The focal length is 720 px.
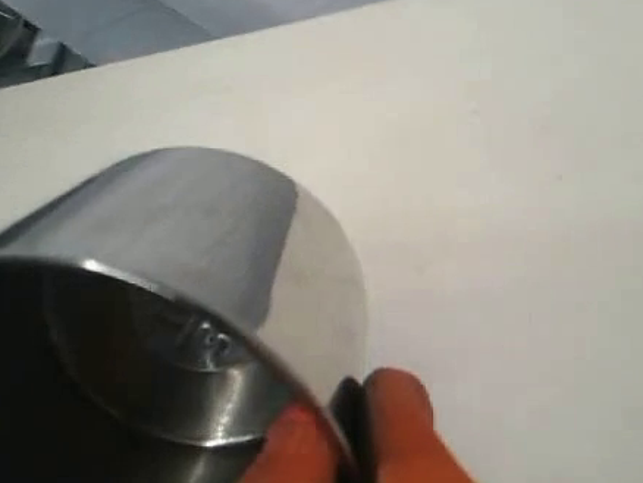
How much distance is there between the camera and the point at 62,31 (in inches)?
28.75

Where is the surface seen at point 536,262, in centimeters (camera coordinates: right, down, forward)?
(9.4, 0.9, 31.2)

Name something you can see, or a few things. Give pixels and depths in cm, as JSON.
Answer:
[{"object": "mug", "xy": [187, 281], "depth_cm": 9.1}]

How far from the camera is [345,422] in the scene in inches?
3.95

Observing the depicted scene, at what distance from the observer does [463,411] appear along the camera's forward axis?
302 millimetres

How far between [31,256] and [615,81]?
0.304 m

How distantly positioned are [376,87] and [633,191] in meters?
0.166

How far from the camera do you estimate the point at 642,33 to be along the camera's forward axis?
1.091ft

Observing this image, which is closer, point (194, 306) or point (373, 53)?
point (194, 306)

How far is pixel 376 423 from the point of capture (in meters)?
0.096

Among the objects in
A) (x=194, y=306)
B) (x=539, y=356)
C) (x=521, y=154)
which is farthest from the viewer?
(x=521, y=154)

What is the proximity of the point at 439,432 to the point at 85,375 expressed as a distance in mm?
184

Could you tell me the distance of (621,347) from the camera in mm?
277

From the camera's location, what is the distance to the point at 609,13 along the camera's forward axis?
0.347 meters

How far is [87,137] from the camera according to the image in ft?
1.859

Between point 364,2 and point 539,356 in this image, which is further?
point 364,2

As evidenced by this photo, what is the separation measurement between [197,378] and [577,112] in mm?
242

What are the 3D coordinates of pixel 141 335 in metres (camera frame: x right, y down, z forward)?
(-0.039, 0.021, 0.161)
